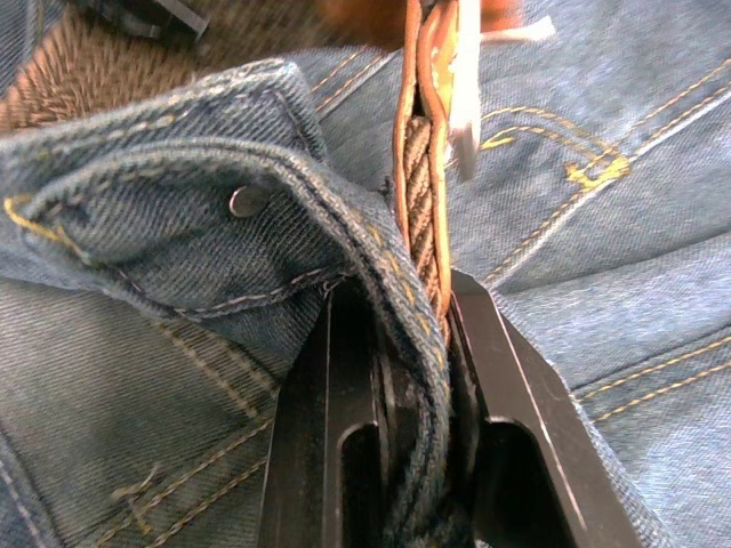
Input: What is the distance between the waistband seen at (x=173, y=171) and the pale metal buckle seen at (x=463, y=80), measured point to point in centimeters?
Output: 5.1 centimetres
Input: Can you tell how far the pale metal buckle seen at (x=463, y=80) is from the camera in centimeters?
Output: 7.9 centimetres
Input: In this image, which is closer: the spot at (x=393, y=461) or the spot at (x=214, y=392)?
Output: The spot at (x=393, y=461)
